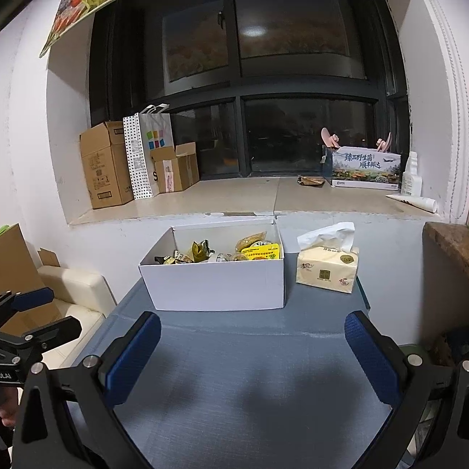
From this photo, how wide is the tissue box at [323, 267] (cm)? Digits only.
9.1
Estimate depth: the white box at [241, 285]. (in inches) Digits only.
16.4
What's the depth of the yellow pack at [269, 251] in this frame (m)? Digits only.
0.482
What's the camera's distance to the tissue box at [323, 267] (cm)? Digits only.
45.8
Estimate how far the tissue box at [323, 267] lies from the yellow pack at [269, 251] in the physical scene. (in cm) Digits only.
12.3
